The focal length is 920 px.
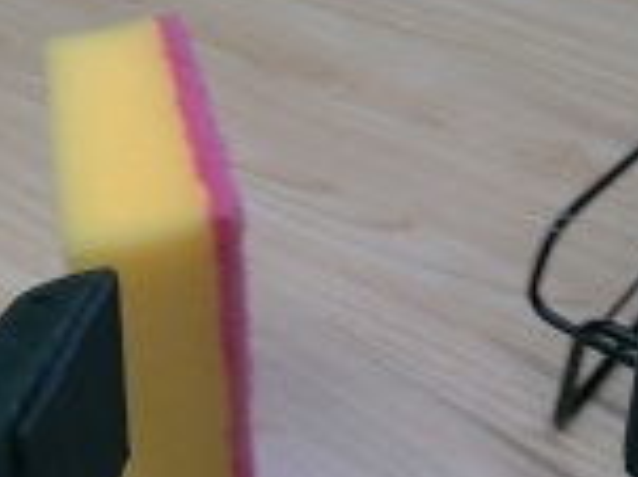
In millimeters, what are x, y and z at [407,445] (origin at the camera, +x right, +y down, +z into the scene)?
(24, 56, 245)

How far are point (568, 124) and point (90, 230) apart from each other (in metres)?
0.255

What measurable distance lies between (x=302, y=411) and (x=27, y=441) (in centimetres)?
18.6

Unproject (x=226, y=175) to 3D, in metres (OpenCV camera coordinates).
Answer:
(-0.016, -0.010, 0.155)

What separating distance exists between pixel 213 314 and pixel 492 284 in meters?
0.150

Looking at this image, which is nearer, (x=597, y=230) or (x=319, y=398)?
(x=319, y=398)

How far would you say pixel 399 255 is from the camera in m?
0.302

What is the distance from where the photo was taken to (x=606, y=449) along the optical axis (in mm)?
244

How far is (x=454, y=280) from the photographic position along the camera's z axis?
29.3 centimetres

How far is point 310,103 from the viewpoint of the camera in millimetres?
370

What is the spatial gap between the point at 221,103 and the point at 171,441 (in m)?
0.212

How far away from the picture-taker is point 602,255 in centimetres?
30.3

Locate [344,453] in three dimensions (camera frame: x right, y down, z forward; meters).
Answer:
(0.007, 0.058, 0.242)

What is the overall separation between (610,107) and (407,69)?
0.272 feet

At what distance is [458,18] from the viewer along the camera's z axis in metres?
0.421

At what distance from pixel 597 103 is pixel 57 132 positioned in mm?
259

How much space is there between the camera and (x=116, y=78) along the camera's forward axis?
0.583ft

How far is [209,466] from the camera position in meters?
0.189

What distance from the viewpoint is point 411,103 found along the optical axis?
0.370m
